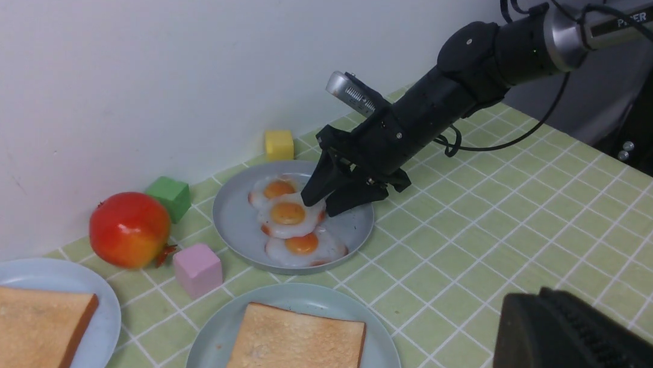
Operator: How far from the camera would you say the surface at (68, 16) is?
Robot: Depth: 475 millimetres.
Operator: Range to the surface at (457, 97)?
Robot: 532 millimetres, roughly.
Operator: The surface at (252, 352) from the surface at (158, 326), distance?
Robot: About 102 millimetres apart.
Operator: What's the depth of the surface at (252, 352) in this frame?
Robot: 476 millimetres from the camera.
